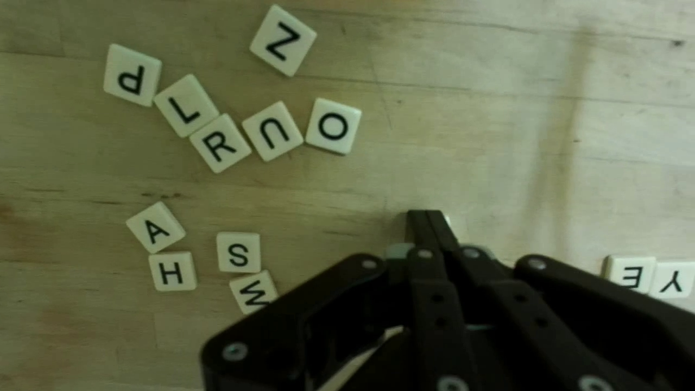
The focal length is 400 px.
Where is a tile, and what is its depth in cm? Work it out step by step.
Pixel: (283, 41)
Opposite edges: (260, 27), (306, 55)
Span in pixels = √((306 − 260)² + (55 − 27)²) = 54 px
Real span ≈ 1.9 cm
Depth = focal length × real span ÷ span in pixels = 400 × 1.9 ÷ 54 = 14.1 cm
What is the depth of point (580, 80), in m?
0.153
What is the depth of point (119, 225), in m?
0.179
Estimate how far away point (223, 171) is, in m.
0.169
